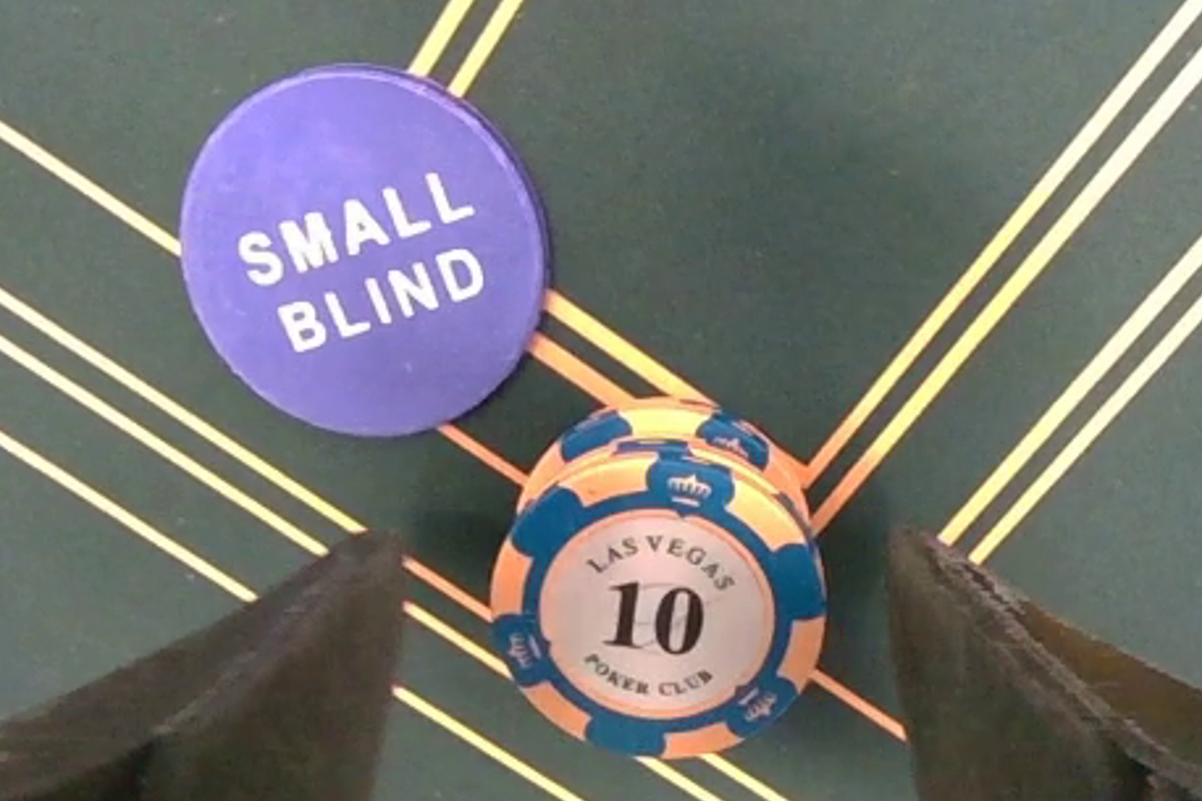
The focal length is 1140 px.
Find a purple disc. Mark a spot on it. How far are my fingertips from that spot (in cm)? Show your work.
Where the fingertips would meet: pixel (636, 620), depth ≈ 14.8 cm
Purple disc: pixel (363, 219), depth ≈ 14.3 cm
Forward = object depth − fingertip depth = 14.3 − 14.8 = -0.5 cm
Right of the fingertips ≈ -3.4 cm
Down from the fingertips ≈ -5.1 cm
Straight-line distance = √(forward² + right² + down²) = √((-0.5)² + (-3.4)² + (-5.1)²) = 6.1 cm
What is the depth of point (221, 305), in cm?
14.9
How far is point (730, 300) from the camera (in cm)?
14.7
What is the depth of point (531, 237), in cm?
14.3
